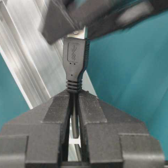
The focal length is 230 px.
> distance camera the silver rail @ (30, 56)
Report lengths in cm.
18.7 cm
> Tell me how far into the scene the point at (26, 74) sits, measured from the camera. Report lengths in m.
0.184 m
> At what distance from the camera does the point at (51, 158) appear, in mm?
67 mm
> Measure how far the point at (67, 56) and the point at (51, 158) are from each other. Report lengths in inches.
3.5 in
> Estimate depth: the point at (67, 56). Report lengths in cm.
14.6 cm
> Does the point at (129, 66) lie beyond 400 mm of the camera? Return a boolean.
false
